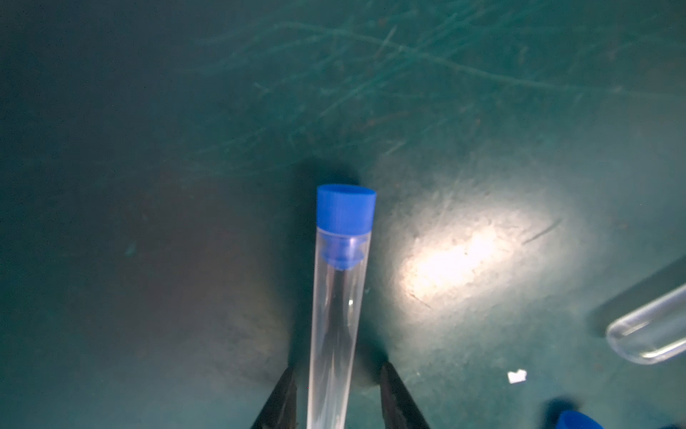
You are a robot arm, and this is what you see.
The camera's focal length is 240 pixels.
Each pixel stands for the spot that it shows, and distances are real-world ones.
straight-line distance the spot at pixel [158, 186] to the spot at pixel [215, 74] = 3.4 centimeters
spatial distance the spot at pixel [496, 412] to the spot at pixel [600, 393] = 4.3 centimeters
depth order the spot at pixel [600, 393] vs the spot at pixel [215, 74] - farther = the spot at pixel [600, 393]
